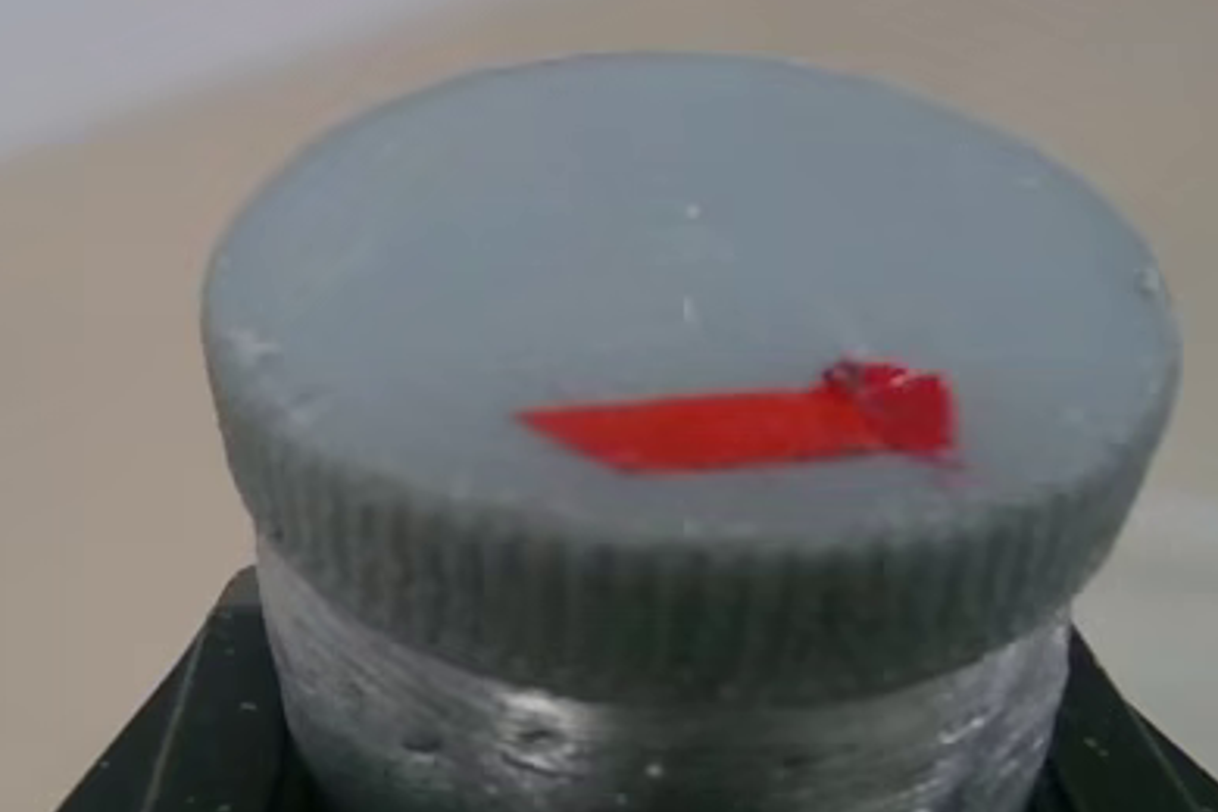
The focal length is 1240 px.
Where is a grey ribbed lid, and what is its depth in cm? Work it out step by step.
Location: (591, 229)
Opposite edges: (210, 376), (1175, 376)
Apparent size = 1175 - 210 = 965 px
True size: about 4.5 cm
Distance = focal length * true size / apparent size = 1240 * 4.5 / 965 = 5.8 cm
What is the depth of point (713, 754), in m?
0.054
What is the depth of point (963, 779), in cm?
5.9
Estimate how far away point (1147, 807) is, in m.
0.065
